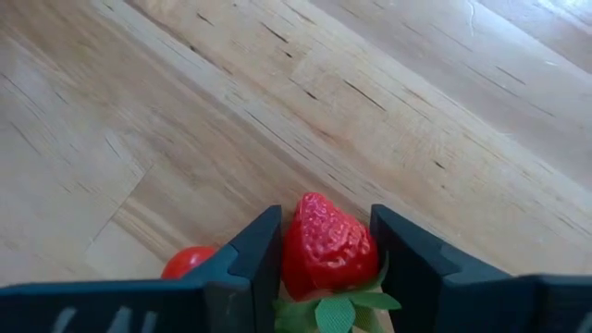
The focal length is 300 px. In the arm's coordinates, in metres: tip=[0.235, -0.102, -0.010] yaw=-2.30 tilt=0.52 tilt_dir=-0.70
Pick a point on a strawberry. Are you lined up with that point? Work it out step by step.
Strawberry: at (326, 242)
Where the gripper would land: (329, 219)
Error right in the image ≈ -0.002 m
Error up in the image ≈ -0.006 m
Image right, in the arm's axes = (cos(yaw), sin(yaw)) = (cos(-2.30), sin(-2.30)) = (-0.666, -0.746)
Image up, in the arm's axes = (-sin(yaw), cos(yaw)) = (0.746, -0.666)
Move = error right × image right + error up × image up = -0.002 × (-0.666, -0.746) + (-0.006) × (0.746, -0.666) = (-0.003, 0.005) m
Target = tip + move = (0.235, -0.102) + (-0.003, 0.005) = (0.232, -0.097) m
Length of the move = √((-0.003)² + 0.005²) = 0.006 m
Lined up (within 0.02 m)? 0.006 < 0.02, so yes
